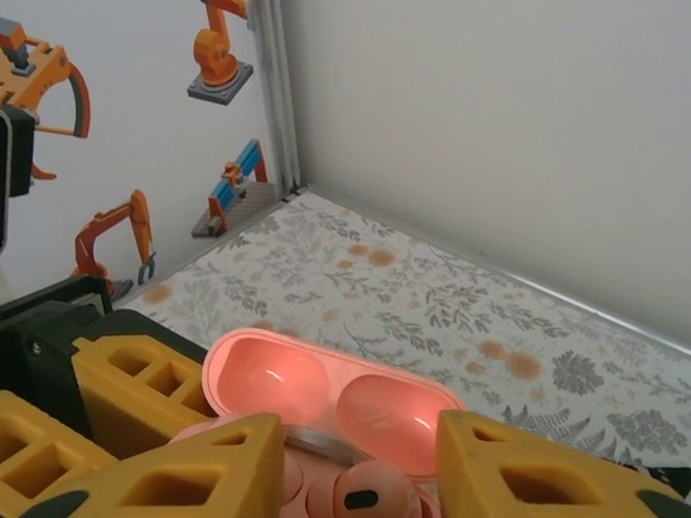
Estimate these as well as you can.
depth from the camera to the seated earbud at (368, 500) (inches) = 4
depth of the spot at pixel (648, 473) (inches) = 18
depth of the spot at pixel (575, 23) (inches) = 21
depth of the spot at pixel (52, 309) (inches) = 6
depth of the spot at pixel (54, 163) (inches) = 25
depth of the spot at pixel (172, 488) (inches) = 3
